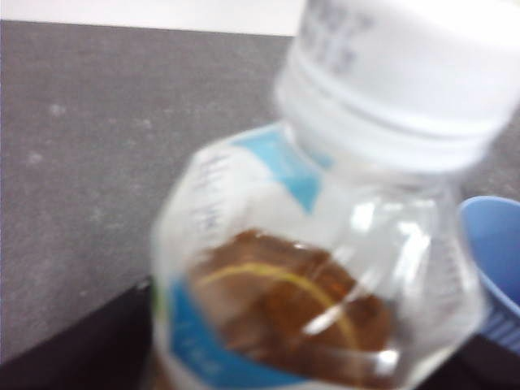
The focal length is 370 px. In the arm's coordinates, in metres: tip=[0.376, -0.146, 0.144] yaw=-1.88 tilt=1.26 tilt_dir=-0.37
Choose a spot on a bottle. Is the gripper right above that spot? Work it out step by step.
Bottle: pixel (289, 310)
Spot straight below the gripper: (249, 356)
Offset right in the image ≈ 0.011 m
Offset up in the image ≈ 0.005 m
Image right, in the arm's axes = (cos(yaw), sin(yaw)) = (cos(-1.88), sin(-1.88)) = (-0.304, -0.953)
Image up, in the arm's axes = (-sin(yaw), cos(yaw)) = (0.953, -0.304)
Move = offset right × image right + offset up × image up = 0.011 × (-0.304, -0.953) + 0.005 × (0.953, -0.304) = (0.001, -0.012) m
New position = tip + move = (0.376, -0.146) + (0.001, -0.012) = (0.377, -0.158) m
Distance to move = √(0.001² + (-0.012)²) = 0.012 m
Lined up (within 0.02 m)? 0.012 < 0.02, so yes
